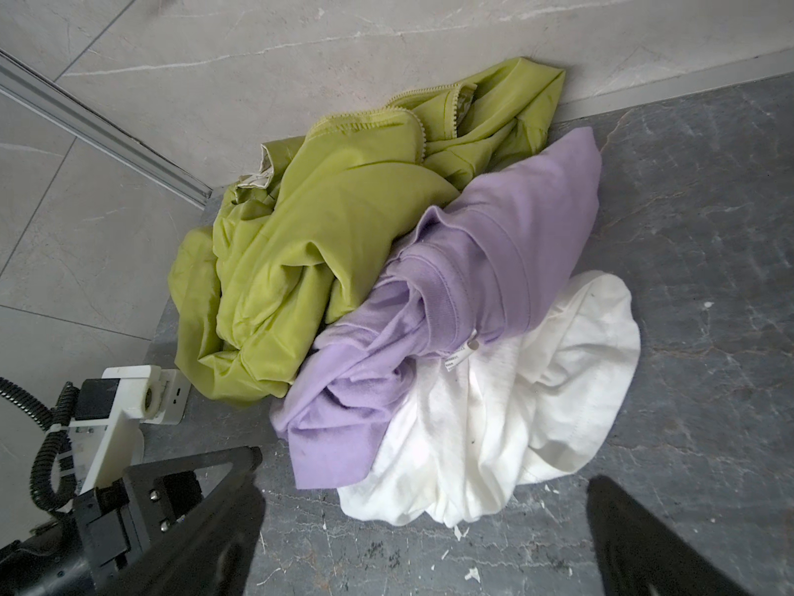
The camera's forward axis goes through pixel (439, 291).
Please provide the camera-relative position of the small white label as an (x, y, z) triple in centimeters, using the convention x right, y down, z forward.
Answer: 2.7, 2.5, 18.8
